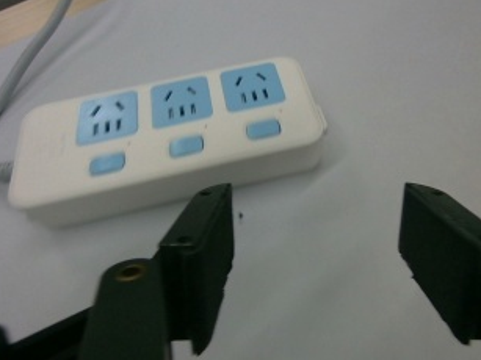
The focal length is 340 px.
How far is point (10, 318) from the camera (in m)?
0.167
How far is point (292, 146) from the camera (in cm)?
17.8
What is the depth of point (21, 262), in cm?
18.1
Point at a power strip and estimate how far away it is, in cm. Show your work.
Pixel: (165, 138)
Edges: (14, 173), (320, 110)
Apparent size = √((320 - 14)² + (173 - 110)²) = 312 px
Physical size ≈ 16.5 cm
Depth = focal length × physical size / apparent size = 340 × 16.5 / 312 = 18.0 cm
